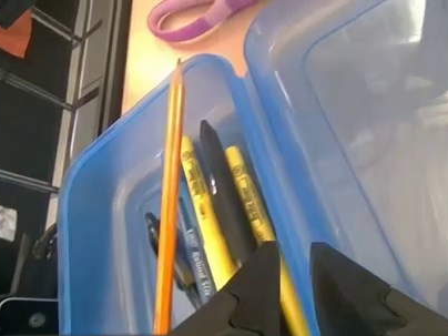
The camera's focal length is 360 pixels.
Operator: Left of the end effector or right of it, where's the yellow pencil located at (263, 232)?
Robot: left
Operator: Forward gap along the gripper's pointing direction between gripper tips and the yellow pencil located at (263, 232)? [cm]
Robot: 5.0
